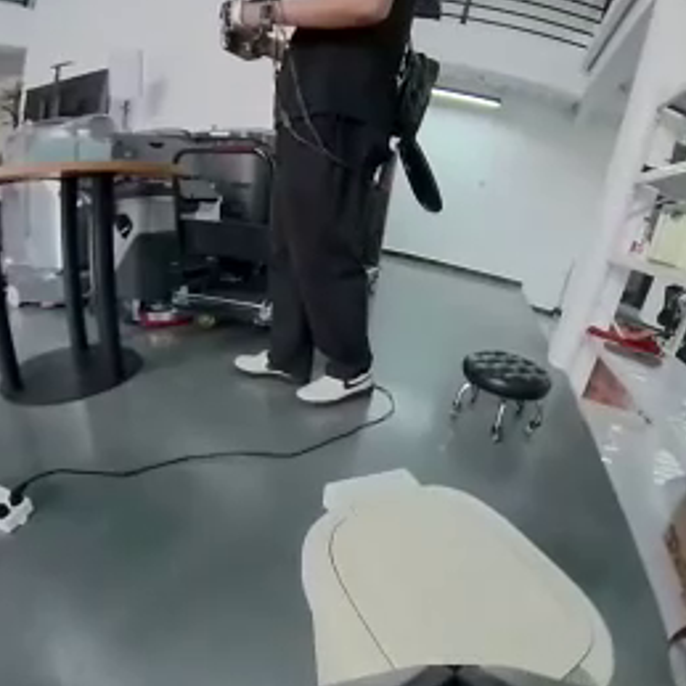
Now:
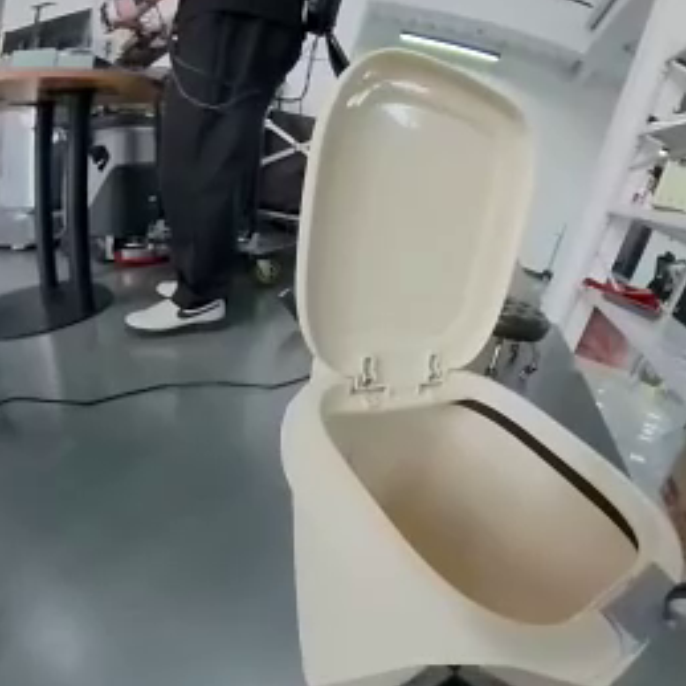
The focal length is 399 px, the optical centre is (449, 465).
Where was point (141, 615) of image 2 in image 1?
[185, 675]
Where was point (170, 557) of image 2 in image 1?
[208, 622]
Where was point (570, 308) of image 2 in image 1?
[575, 354]
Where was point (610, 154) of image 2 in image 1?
[609, 202]
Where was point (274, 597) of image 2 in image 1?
[299, 658]
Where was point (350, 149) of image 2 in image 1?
moved
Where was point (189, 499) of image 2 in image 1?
[222, 568]
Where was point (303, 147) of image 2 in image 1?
hidden
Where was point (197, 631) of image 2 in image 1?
out of view
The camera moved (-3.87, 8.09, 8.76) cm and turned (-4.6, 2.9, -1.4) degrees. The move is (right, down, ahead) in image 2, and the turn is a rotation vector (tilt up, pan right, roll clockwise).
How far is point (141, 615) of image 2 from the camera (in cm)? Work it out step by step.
Same point in image 1: (185, 675)
Lens distortion: too large to triangulate
Depth by eye ≈ 47.5 cm
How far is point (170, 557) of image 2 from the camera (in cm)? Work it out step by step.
Same point in image 1: (208, 622)
Lens distortion: too large to triangulate
Depth by eye ≈ 56.3 cm
